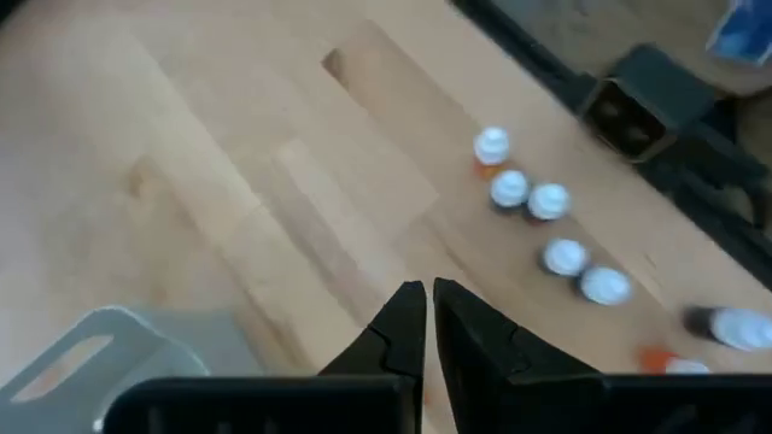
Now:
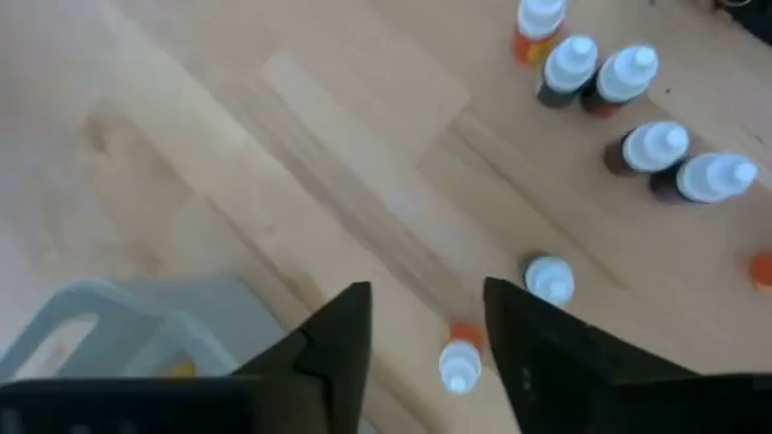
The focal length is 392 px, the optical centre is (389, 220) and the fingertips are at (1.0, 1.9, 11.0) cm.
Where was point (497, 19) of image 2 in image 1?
[460, 144]
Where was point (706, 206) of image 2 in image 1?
[604, 306]
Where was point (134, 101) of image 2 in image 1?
[170, 162]
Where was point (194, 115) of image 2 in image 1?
[218, 179]
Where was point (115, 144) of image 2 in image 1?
[147, 193]
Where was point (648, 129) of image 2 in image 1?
[558, 244]
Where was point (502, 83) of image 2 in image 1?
[462, 191]
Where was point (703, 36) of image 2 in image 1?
[614, 181]
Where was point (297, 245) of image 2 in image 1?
[285, 297]
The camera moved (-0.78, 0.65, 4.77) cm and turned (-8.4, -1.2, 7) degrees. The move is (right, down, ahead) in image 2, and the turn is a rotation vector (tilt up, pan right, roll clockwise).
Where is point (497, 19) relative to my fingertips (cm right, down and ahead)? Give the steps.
In image 1: (460, 144)
Lens distortion: small
Without the rotation = (460, 144) rotated by (8.4, 1.2, -7) degrees = (458, 73)
Disparity in y = 73 - 19 = 54 px
Pixels from centre = 73 - 220 = -147 px
Depth = (focal length × move down - pixels from centre × move ahead) / disparity = (392 × 0.65 - (-147) × 4.77) / 54 = (254.8 - (-701.19)) / 54 = 955.99 / 54 = 17.7 cm
Right of the camera = (x - centre x) × depth / focal length = (497 - 389) × 17.7 / 392 = 4.9 cm
Down from the camera = (y - centre y) × depth / focal length = (19 - 220) × 17.7 / 392 = -9.1 cm
Offset = (right, down, depth) - fingertips = (4.9, -9.1, 17.7) - (1.0, 1.9, 11.0) = (3.9, -11.0, 6.7) cm
Would the fingertips close on that exact spot? no
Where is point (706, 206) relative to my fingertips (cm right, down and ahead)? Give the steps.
In image 1: (604, 306)
Lens distortion: small
Without the rotation = (604, 306) rotated by (8.4, 1.2, -7) degrees = (617, 221)
Disparity in x = 617 - 706 = -89 px
Pixels from centre = 617 - 389 = 228 px
Depth = (focal length × move right - pixels from centre × move ahead) / disparity = (392 × (-0.78) - 228 × 4.77) / (-89) = (-305.76 - 1087.56) / (-89) = -1393.32 / (-89) = 15.7 cm
Right of the camera ≈ 12.9 cm
Down from the camera ≈ -0.6 cm
Offset = (right, down, depth) - fingertips = (12.9, -0.6, 15.7) - (1.0, 1.9, 11.0) = (11.9, -2.5, 4.7) cm
Would the fingertips close on that exact spot? no
